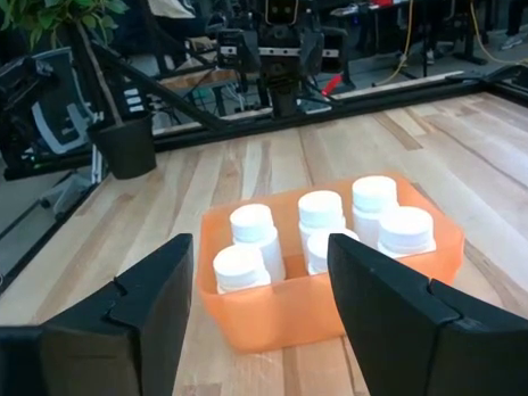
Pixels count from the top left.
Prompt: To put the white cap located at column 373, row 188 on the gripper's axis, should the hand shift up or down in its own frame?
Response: Down.

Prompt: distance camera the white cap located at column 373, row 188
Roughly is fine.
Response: 0.28m.

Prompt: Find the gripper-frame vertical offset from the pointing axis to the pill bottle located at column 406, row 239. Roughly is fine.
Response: Down: 0.06m.

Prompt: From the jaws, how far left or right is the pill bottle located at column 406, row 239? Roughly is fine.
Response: Right: 0.11m.

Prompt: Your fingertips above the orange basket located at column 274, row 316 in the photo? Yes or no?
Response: Yes.

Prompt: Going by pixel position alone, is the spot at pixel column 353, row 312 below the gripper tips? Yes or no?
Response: Yes.

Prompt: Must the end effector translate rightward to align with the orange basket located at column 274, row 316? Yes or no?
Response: Yes.

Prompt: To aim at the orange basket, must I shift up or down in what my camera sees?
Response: Down.

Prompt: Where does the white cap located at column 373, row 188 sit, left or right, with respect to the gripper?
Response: Right.

